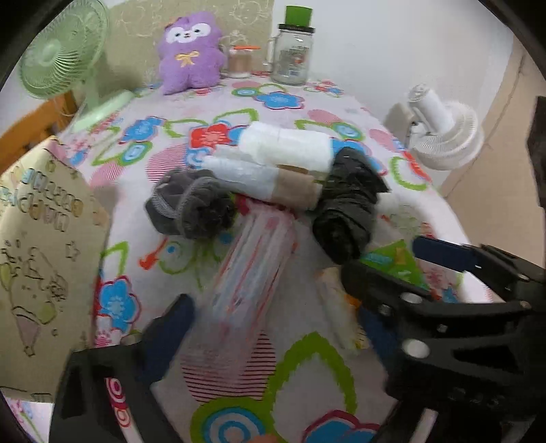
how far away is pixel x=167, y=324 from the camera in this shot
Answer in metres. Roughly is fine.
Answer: 0.08
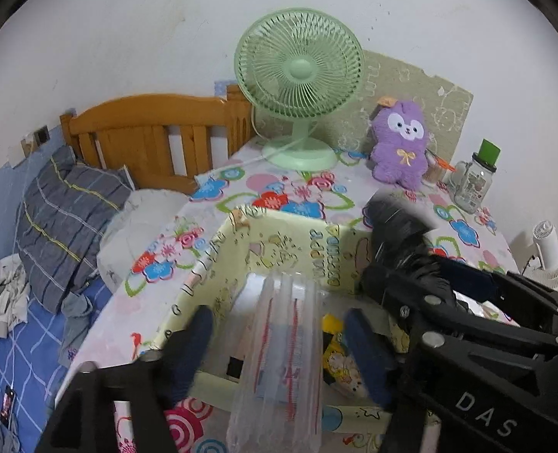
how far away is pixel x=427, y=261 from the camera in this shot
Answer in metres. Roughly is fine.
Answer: 0.12
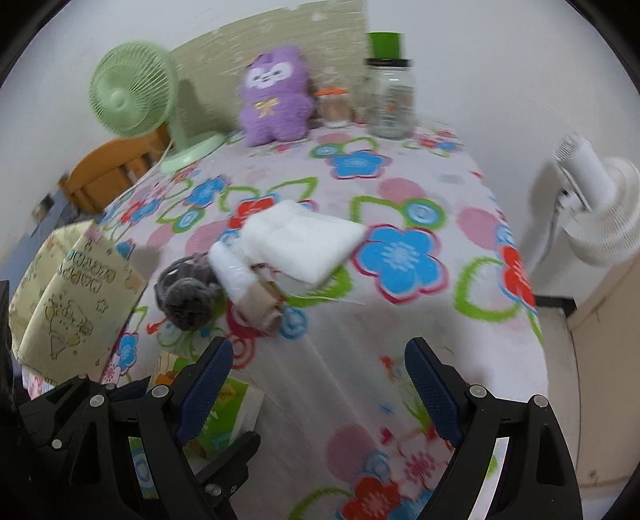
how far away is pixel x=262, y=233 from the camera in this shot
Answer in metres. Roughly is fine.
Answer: 0.20
